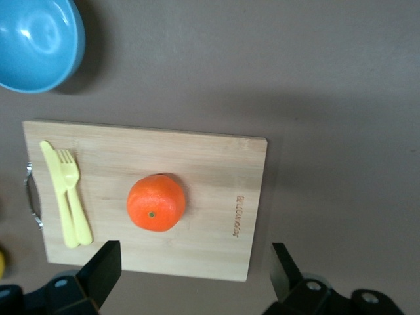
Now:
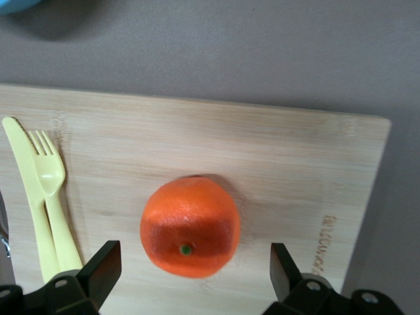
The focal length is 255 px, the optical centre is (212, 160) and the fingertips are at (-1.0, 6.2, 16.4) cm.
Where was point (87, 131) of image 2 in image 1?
[93, 148]
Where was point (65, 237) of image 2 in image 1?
[79, 215]
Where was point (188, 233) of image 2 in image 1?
[153, 207]
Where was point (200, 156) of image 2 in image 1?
[161, 162]
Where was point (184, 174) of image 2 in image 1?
[152, 173]
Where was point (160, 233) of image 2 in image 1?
[137, 208]
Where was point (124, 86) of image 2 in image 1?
[114, 121]
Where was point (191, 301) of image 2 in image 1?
[161, 253]
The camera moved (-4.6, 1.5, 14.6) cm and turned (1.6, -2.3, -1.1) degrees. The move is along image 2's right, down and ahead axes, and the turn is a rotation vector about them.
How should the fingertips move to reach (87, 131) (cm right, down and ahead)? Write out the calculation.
Same point in image 1: (93, 148)
Lens distortion: small
Without the rotation = (93, 148) rotated by (-1.6, 2.3, 1.1) degrees = (106, 153)
Disparity in y = 153 − 131 = 22 px
Pixels from centre = 153 − 160 = -7 px
Depth = (focal length × move down − pixels from centre × move ahead) ÷ disparity = (255 × 1.5 − (-7) × 14.6) ÷ 22 = (382.5 − (-102.2)) ÷ 22 = 484.7 ÷ 22 = 22.0 cm
Right of the camera = (x − centre x) × depth ÷ focal length = (87 − 212) × 22.0 ÷ 255 = -10.8 cm
Down from the camera = (y − centre y) × depth ÷ focal length = (131 − 160) × 22.0 ÷ 255 = -2.5 cm
From the fingertips = (right, down, depth) − fingertips = (-10.8, -2.5, 22.0) − (-1.0, 6.2, 16.4) = (-9.8, -8.7, 5.6) cm
Would the fingertips close on that exact spot? no
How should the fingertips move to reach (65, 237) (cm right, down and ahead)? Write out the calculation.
Same point in image 1: (79, 215)
Lens distortion: small
Without the rotation = (79, 215) rotated by (-1.6, 2.3, 1.1) degrees = (90, 219)
Disparity in x = 90 − 65 = 25 px
Pixels from centre = 90 − 212 = -122 px
Depth = (focal length × move right − pixels from centre × move ahead) ÷ disparity = (255 × (-4.6) − (-122) × 14.6) ÷ 25 = (-1173 − (-1781.2)) ÷ 25 = 608.2 ÷ 25 = 24.3 cm
Right of the camera ≈ -14.1 cm
Down from the camera ≈ 7.5 cm
From the fingertips = (right, down, depth) − fingertips = (-14.1, 7.5, 24.3) − (-1.0, 6.2, 16.4) = (-13.1, 1.3, 7.9) cm
Would the fingertips close on that exact spot? no
